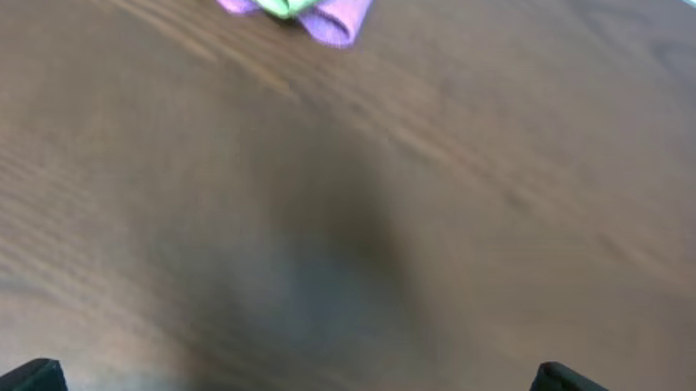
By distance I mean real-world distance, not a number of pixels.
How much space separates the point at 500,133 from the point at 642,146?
142mm

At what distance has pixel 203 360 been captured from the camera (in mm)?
255

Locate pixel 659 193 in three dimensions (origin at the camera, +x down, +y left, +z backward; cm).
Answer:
(-0.1, -25.1, -43.5)

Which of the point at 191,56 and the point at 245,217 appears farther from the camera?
the point at 191,56

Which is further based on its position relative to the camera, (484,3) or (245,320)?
(484,3)

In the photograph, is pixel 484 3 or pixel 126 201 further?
pixel 484 3

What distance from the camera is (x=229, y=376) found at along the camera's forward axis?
0.26 meters

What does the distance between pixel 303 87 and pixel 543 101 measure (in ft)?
0.68

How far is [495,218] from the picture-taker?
1.193ft

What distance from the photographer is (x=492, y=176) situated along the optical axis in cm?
37.9

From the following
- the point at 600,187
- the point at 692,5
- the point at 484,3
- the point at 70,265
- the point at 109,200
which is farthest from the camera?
the point at 692,5

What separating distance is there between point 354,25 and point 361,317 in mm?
211

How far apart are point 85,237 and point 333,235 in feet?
0.47

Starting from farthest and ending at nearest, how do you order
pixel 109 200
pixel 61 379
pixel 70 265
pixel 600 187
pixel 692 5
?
pixel 692 5 > pixel 600 187 > pixel 109 200 > pixel 70 265 > pixel 61 379

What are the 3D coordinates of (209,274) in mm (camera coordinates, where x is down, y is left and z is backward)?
(44, 78, -273)

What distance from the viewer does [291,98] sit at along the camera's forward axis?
1.124 ft

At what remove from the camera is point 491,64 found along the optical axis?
1.403 ft

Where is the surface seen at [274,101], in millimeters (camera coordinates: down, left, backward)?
(-63, 50, -336)

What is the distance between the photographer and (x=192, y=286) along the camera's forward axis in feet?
0.88

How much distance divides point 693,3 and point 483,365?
0.50 metres

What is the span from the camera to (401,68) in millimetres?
389

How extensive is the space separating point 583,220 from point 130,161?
324 millimetres

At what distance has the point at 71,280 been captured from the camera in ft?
0.81
